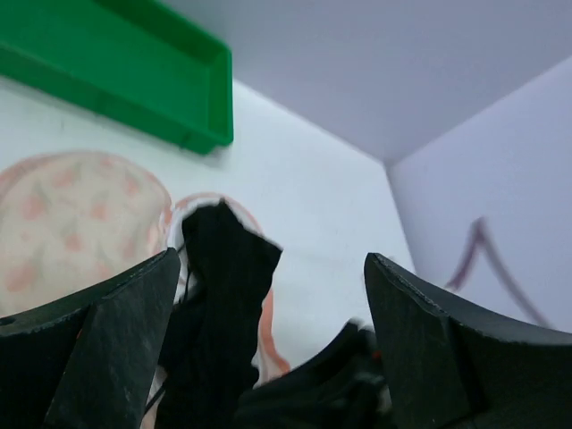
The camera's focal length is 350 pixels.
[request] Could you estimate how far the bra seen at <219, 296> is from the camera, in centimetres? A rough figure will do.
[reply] ~43 centimetres.
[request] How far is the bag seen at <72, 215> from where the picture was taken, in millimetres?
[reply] ~371 millimetres.
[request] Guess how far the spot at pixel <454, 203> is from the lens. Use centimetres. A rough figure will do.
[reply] ~90 centimetres.
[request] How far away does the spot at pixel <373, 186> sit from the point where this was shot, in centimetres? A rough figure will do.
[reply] ~93 centimetres.
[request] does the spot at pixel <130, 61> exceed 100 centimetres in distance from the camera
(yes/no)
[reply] No.
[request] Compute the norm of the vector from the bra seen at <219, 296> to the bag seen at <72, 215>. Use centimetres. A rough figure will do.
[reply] ~18 centimetres.
